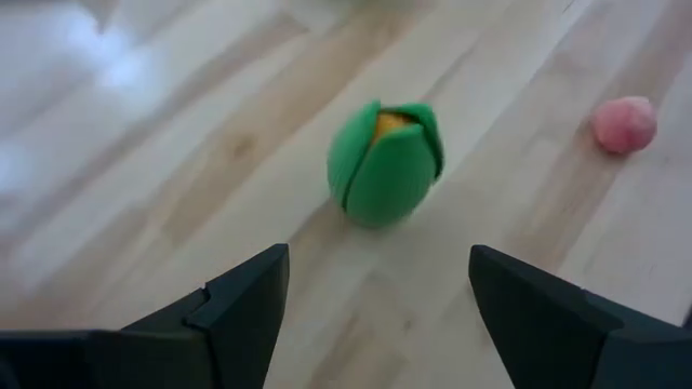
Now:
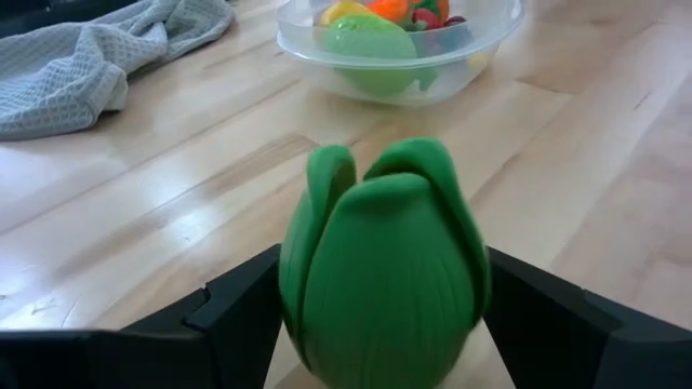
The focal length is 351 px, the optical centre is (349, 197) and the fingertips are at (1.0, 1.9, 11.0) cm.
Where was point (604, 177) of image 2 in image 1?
[527, 73]
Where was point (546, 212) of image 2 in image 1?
[480, 102]
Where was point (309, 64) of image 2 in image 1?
out of view
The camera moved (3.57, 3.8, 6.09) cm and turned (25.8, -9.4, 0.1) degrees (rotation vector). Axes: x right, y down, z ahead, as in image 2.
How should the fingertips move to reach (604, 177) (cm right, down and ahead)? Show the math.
Match in image 1: (527, 73)
Lens distortion: small
Without the rotation = (527, 73) rotated by (-25.8, 9.4, -0.1) degrees = (594, 232)
Disparity in y = 232 - 177 = 55 px
Pixels from centre = 232 - 197 = 35 px
Depth = (focal length * move down - pixels from centre * move ahead) / disparity = (351 * 3.8 - 35 * 6.09) / 55 = (1333.8 - 213.15) / 55 = 1120.65 / 55 = 20.4 cm
Right of the camera ~ 15.1 cm
Down from the camera ~ -1.2 cm
Offset = (right, down, depth) - fingertips = (15.1, -1.2, 20.4) - (1.0, 1.9, 11.0) = (14.1, -3.1, 9.4) cm
Is that point where the fingertips would close? no
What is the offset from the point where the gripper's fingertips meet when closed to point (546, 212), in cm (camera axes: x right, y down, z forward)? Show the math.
Match in image 1: (480, 102)
Lens distortion: small
Without the rotation = (480, 102) rotated by (-25.8, 9.4, -0.1) degrees = (548, 262)
Disparity in y = 262 - 212 = 50 px
Pixels from centre = 262 - 197 = 65 px
Depth = (focal length * move down - pixels from centre * move ahead) / disparity = (351 * 3.8 - 65 * 6.09) / 50 = (1333.8 - 395.85) / 50 = 937.95 / 50 = 18.8 cm
Right of the camera = (x - centre x) * depth / focal length = (546 - 349) * 18.8 / 351 = 10.6 cm
Down from the camera = (y - centre y) * depth / focal length = (212 - 197) * 18.8 / 351 = 0.8 cm
Offset = (right, down, depth) - fingertips = (10.6, 0.8, 18.8) - (1.0, 1.9, 11.0) = (9.6, -1.1, 7.8) cm
Is that point where the fingertips would close? no
